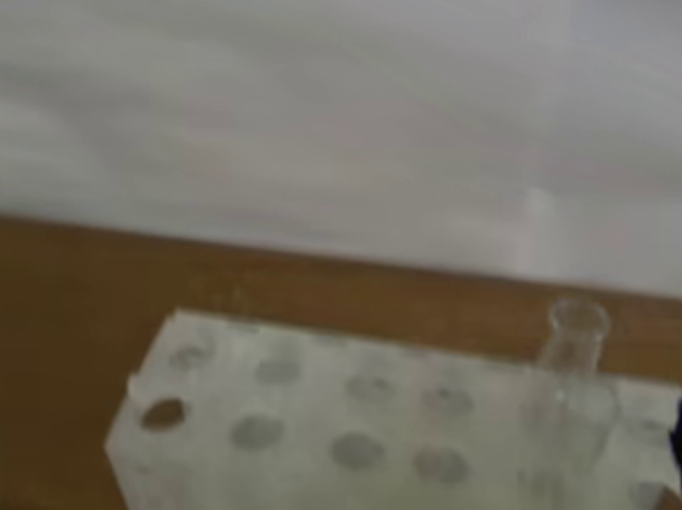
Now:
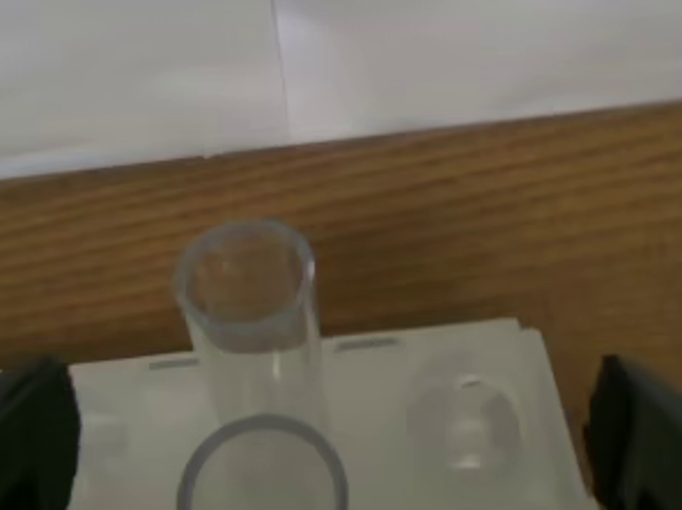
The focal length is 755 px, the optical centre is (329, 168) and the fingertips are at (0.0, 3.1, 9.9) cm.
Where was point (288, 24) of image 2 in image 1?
[534, 198]
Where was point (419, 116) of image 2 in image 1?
[607, 278]
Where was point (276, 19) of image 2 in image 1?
[527, 194]
